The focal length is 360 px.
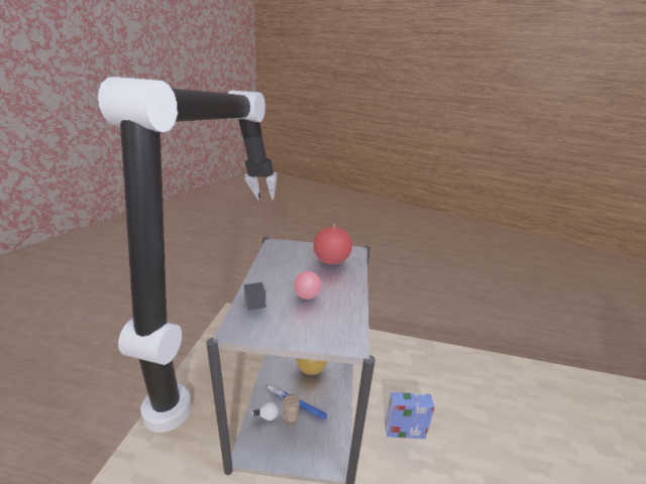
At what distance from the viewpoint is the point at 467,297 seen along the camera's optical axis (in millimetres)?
2472

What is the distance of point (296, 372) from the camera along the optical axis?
780mm

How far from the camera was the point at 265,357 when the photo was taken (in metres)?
0.813

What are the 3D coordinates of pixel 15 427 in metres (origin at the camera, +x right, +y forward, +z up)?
(-1.291, 1.493, -0.778)

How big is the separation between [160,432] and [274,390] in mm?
215

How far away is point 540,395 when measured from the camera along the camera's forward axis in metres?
0.774

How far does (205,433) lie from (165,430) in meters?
0.072

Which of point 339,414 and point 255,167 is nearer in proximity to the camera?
point 339,414

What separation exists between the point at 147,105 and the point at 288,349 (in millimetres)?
365

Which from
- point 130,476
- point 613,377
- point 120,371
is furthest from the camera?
point 120,371

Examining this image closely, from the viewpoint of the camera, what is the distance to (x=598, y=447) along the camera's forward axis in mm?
675

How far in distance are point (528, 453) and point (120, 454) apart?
2.407ft

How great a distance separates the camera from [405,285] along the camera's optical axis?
2.564 m

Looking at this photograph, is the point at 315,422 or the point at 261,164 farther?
the point at 261,164

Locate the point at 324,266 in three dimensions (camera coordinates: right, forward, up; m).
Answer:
(0.003, 0.642, -0.045)

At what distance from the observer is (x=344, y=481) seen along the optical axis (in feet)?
1.924

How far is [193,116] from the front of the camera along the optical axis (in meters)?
0.597
